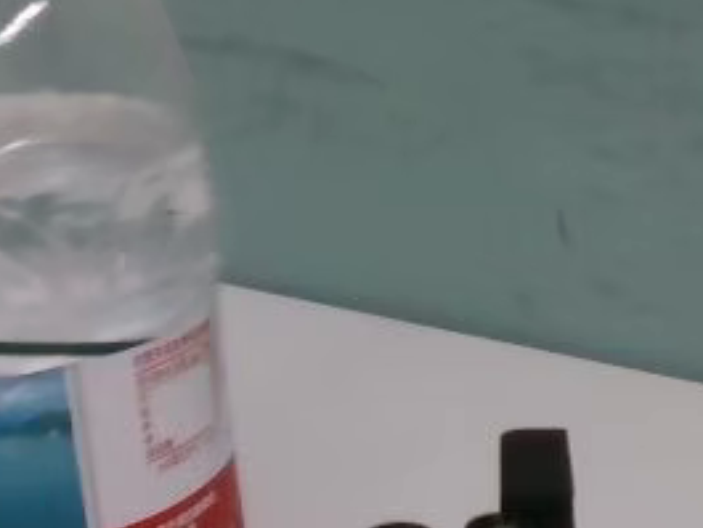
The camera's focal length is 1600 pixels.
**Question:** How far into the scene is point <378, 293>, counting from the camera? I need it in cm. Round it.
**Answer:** 63

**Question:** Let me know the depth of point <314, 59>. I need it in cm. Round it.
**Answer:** 61

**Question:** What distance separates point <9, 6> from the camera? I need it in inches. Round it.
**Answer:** 10

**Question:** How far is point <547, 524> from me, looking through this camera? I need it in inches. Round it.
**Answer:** 6

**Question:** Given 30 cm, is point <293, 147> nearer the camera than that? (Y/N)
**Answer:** N

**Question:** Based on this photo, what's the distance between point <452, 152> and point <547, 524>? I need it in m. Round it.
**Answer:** 0.43

